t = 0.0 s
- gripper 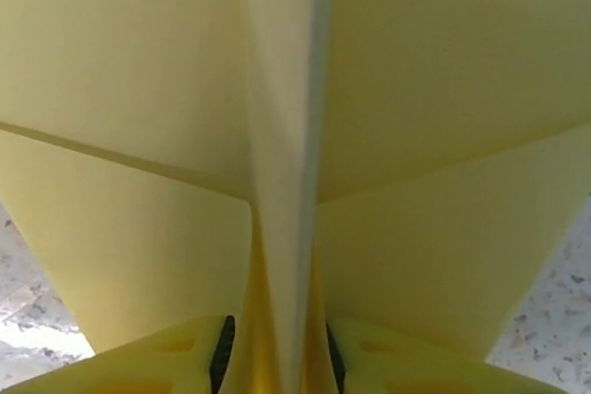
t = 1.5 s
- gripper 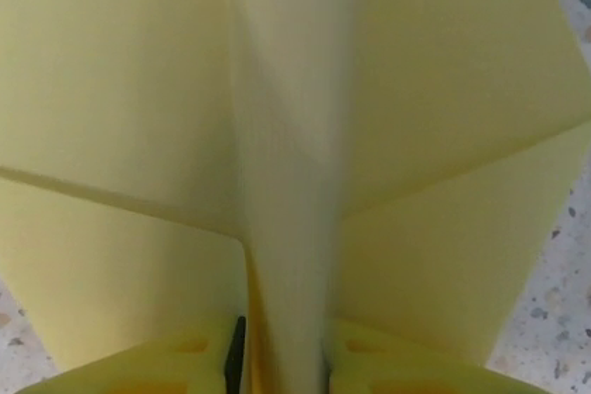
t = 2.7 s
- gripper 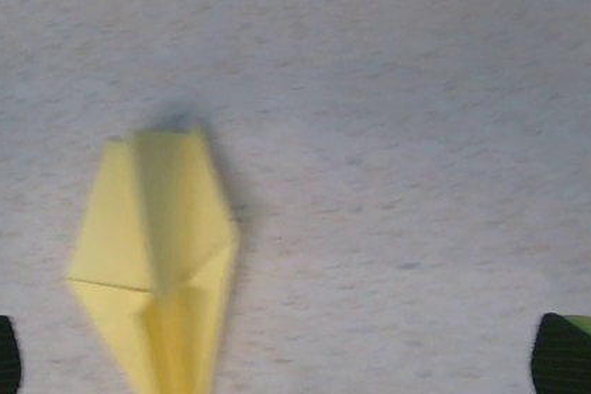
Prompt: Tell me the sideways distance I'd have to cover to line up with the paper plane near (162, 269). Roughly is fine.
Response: Something like 64mm to the left.

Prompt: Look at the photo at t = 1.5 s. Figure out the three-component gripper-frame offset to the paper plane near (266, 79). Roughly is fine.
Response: To get to the paper plane near (266, 79): 2mm to the left, 41mm up and 19mm forward.

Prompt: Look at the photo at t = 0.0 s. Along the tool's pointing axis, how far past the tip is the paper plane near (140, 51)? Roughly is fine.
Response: I'd say 22mm.

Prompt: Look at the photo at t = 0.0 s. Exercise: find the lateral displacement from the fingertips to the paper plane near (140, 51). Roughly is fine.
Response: Just about 23mm to the left.

